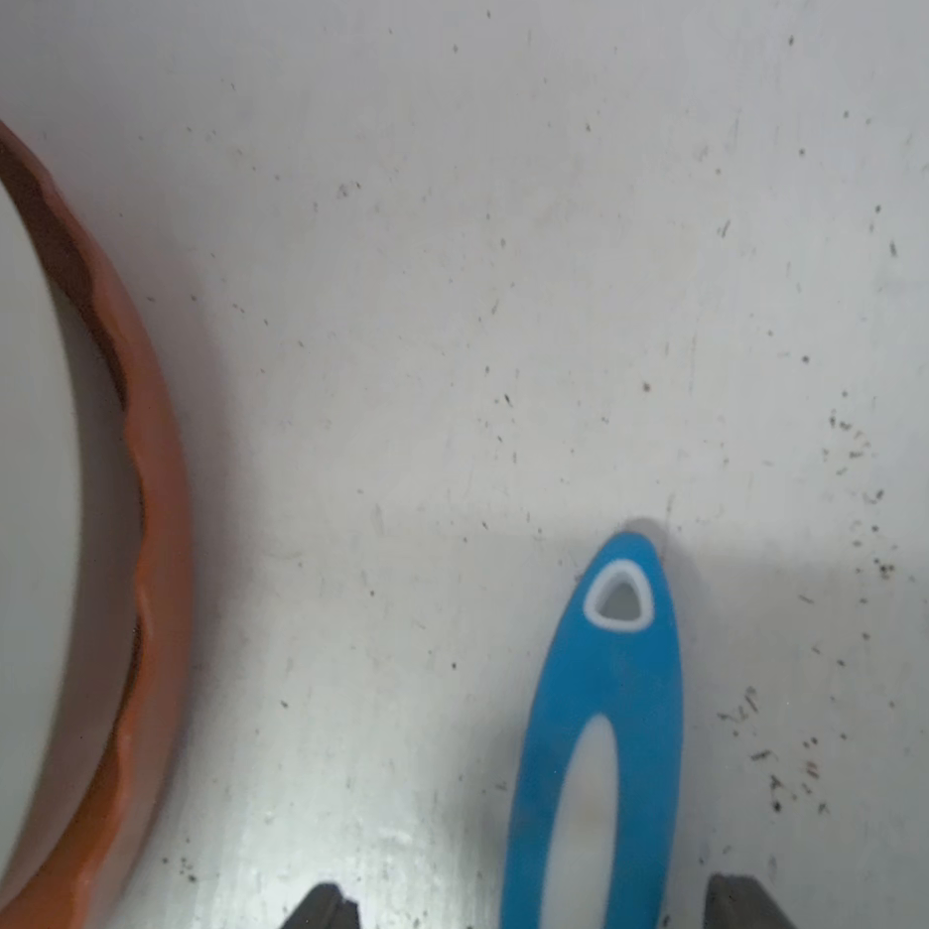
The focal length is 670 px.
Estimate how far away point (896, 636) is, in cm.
11.3
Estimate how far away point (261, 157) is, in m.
0.147
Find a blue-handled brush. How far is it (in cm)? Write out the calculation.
Position in the image: (597, 782)
Endpoints: (513, 803), (673, 827)
Size in the image = sqrt((673 - 513)^2 + (827 - 803)^2) = 162 px
Real size ≈ 2.7 cm
Distance = focal length * real size / size in the image = 670 * 2.7 / 162 = 11.2 cm
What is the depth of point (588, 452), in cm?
12.6
